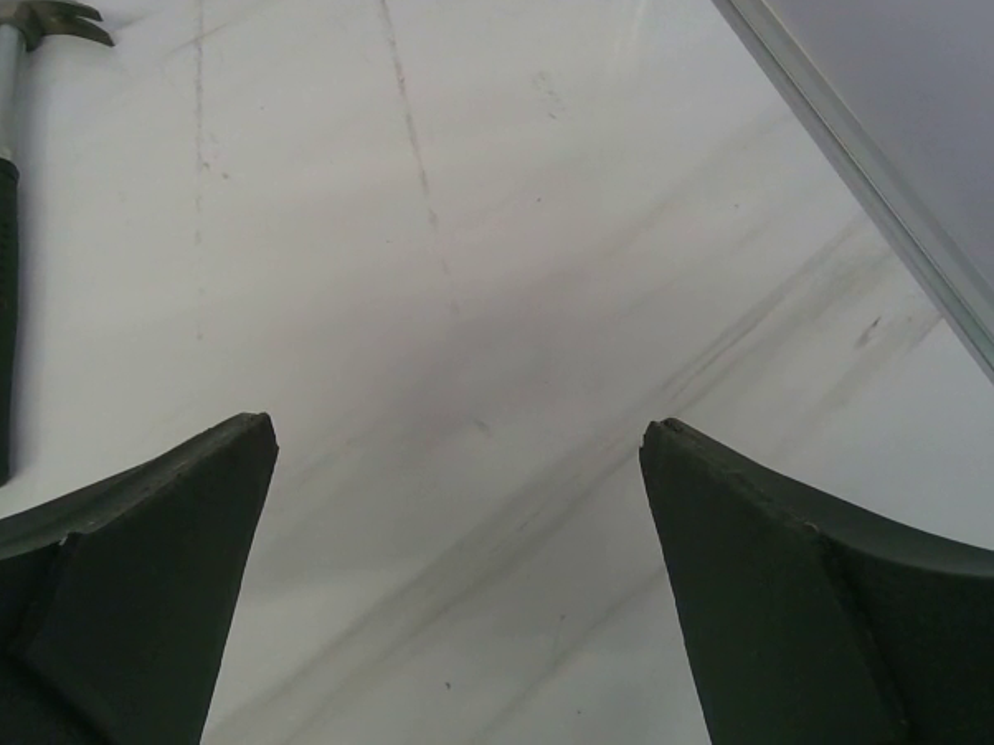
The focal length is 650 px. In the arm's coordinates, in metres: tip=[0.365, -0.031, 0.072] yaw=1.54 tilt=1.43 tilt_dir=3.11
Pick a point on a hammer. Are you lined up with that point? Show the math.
Hammer: pixel (12, 22)
Going straight down, the gripper lands at: (450, 514)
Gap right in the picture ≈ -0.202 m
Gap up in the picture ≈ 0.217 m
Picture right, in the arm's axes = (cos(yaw), sin(yaw)) = (cos(1.54), sin(1.54)) = (0.031, 1.000)
Picture up, in the arm's axes = (-sin(yaw), cos(yaw)) = (-1.000, 0.031)
Move = gap right × picture right + gap up × picture up = -0.202 × (0.031, 1.000) + 0.217 × (-1.000, 0.031) = (-0.223, -0.195) m
Target = tip + move = (0.365, -0.031) + (-0.223, -0.195) = (0.142, -0.226) m
Distance to move = √((-0.223)² + (-0.195)²) = 0.296 m
Lined up (within 0.02 m)? 0.296 ≥ 0.02, so no
